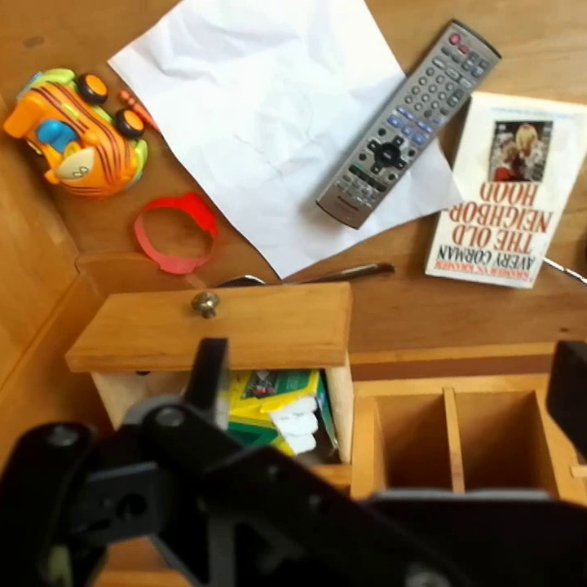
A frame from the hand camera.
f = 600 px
The toy car is how far from the camera? In cm, please. Use a full sentence. The range from the camera to the toy car is 53.2 centimetres.
Tell me if the book would slide into a 6 centimetres opening without touching the sides. (Y/N) N.
How much does the book measure along its longest side? In cm, please. Use a full sentence. From one end to the other, the book is roughly 18.1 centimetres.
Give an estimate of the overall length of the remote. In cm, please. Use a full sentence. The true length of the remote, not its pixel size, is 19.2 centimetres.
Tell me which of the remote and the drawer sits nearer to the lens. Use a full sentence. Of the remote and the drawer, the lower depth value goes to the drawer.
Of the book and the crayon box, which is a longer way from the camera? Use a full sentence. Between the book and the crayon box, the more distant from the lens is the book.
